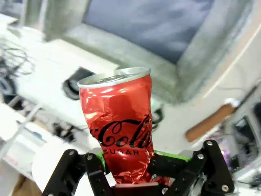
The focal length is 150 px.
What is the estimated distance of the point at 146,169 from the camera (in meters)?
0.110

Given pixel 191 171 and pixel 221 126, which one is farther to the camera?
pixel 221 126

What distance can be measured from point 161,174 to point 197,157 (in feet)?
0.112

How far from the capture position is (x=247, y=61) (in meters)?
0.229

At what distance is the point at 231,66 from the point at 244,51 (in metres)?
0.046

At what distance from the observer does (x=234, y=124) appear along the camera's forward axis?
12.49 inches

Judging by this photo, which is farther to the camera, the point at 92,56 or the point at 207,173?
the point at 92,56

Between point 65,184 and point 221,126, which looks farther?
point 221,126

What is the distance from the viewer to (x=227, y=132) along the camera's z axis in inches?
13.33

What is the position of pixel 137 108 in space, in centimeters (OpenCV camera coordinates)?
(0.6, 0.4, 9.9)

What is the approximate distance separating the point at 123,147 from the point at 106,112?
3.0 centimetres

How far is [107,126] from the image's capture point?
10.2 cm

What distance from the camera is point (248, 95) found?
26.5 centimetres

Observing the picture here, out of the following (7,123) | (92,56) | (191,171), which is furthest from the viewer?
(7,123)

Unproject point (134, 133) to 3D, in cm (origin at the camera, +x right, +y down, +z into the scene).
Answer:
(0.4, 2.2, 10.4)

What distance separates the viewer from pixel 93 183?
0.256ft

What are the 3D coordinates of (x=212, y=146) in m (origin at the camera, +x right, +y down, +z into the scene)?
(0.068, 0.035, 0.103)

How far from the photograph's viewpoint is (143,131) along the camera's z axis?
0.105 m

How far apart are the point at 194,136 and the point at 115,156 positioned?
34.4 centimetres

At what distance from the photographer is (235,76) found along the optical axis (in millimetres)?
257

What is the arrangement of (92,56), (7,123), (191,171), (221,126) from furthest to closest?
(7,123)
(221,126)
(92,56)
(191,171)

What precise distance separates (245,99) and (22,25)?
53.5cm
